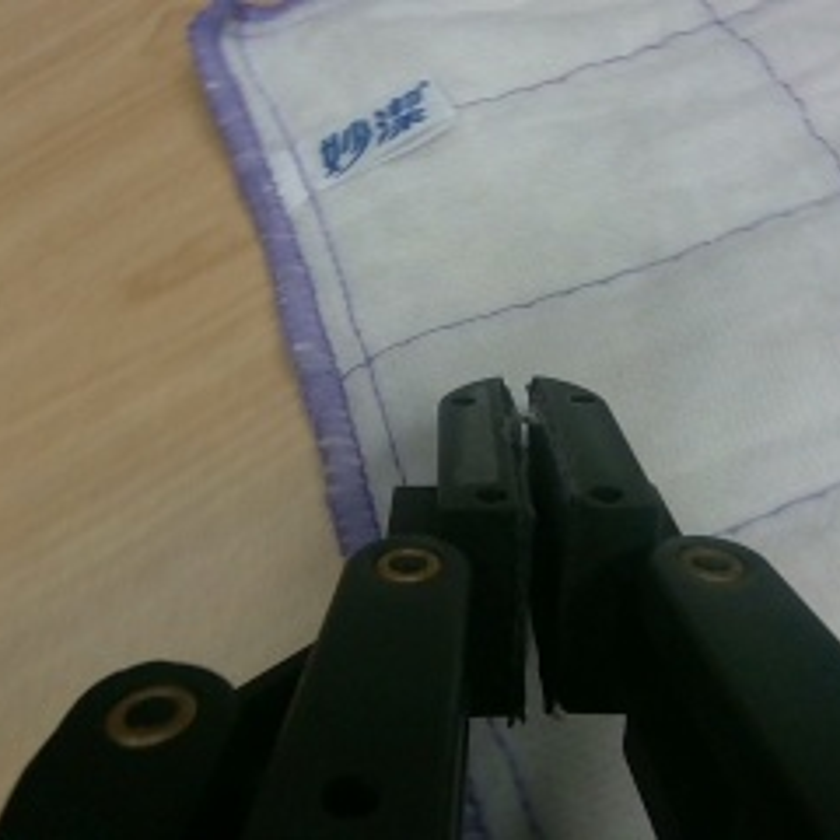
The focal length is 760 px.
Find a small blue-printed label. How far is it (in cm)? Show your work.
Pixel: (386, 131)
Endpoints: (312, 174), (445, 98)
Apparent size = sqrt((445 - 312)^2 + (174 - 98)^2) = 153 px
Physical size: about 3.0 cm
Depth = focal length * physical size / apparent size = 760 * 3.0 / 153 = 14.9 cm
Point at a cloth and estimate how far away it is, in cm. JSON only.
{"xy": [803, 218], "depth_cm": 12.9}
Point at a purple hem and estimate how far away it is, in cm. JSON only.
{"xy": [348, 495], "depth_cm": 11.6}
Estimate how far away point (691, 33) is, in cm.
14.9
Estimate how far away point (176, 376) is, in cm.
12.7
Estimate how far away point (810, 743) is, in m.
0.050
